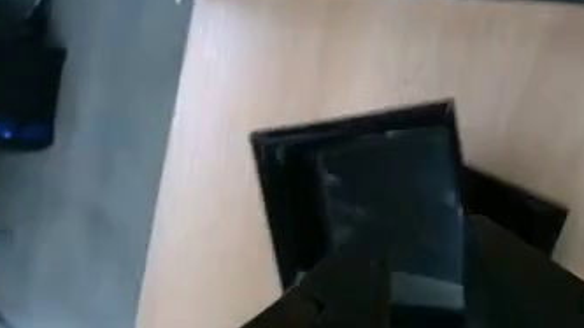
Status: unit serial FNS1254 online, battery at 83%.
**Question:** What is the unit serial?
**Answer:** The unit serial is FNS1254.

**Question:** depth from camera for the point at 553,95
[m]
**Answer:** 0.15

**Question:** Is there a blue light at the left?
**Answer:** Yes, a small one.

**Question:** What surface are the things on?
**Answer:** A light wooden tabletop.

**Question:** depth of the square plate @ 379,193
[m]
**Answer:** 0.15

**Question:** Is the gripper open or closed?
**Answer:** The gripper's jaws are too dark and blurry to tell whether it is open or closed.

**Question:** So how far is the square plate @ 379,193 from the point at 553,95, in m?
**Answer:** 0.06

